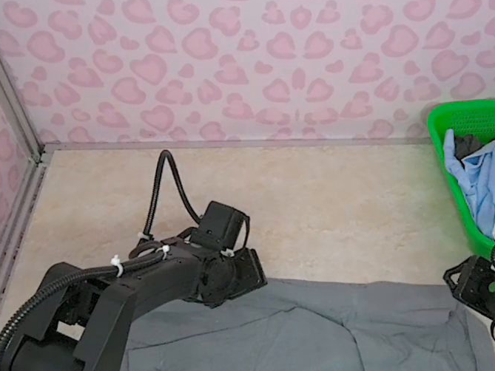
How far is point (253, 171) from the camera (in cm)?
117.9
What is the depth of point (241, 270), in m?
0.895
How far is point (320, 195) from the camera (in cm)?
114.0
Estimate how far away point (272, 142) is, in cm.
126.0
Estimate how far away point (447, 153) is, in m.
1.068
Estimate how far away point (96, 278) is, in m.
0.552
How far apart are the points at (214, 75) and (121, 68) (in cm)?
18.7
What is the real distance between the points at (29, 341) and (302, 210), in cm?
67.5
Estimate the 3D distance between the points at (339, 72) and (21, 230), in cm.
71.9
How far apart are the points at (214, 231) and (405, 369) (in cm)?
38.2
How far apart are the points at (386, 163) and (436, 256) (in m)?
0.243
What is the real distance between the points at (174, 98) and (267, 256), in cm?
39.3
